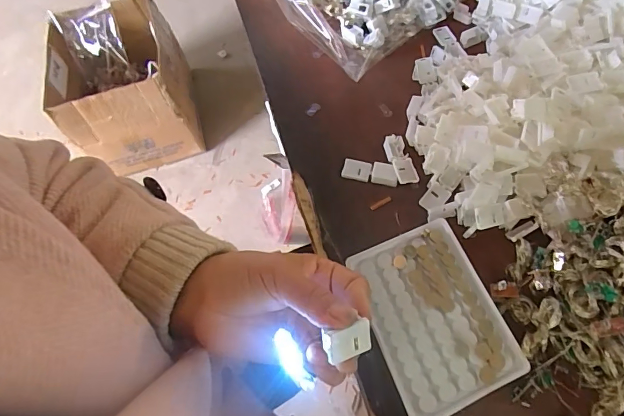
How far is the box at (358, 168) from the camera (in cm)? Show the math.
Edges: (342, 167), (371, 173)
Real span ≈ 2.9 cm
Span in pixels = √((371 - 342)² + (173 - 167)²) = 30 px
Focal length ≈ 420 px
Depth = focal length × real span / span in pixels = 420 × 2.9 / 30 = 40.6 cm
